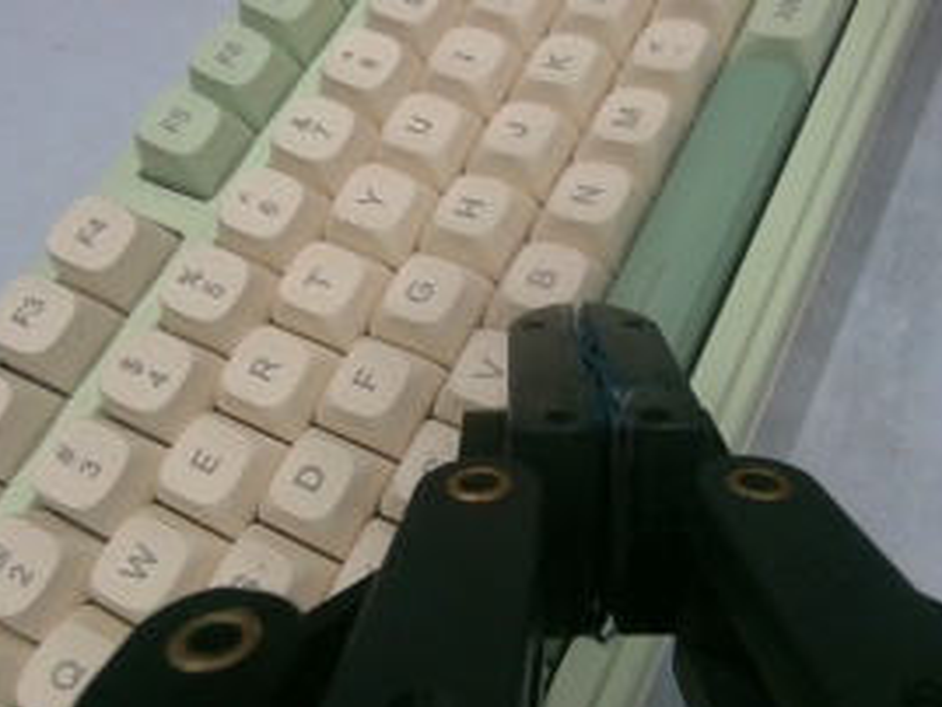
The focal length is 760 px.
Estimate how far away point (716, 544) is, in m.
0.07
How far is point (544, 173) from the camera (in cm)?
14.2
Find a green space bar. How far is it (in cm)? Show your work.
Position in the image: (691, 239)
Edges: (667, 182), (756, 224)
Apparent size = √((756 - 667)² + (224 - 182)²) = 98 px
Actual size ≈ 1.8 cm
Depth = focal length × actual size / apparent size = 760 × 1.8 / 98 = 14.0 cm
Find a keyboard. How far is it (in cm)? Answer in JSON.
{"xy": [414, 166], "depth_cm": 14.6}
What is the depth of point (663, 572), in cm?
8.7
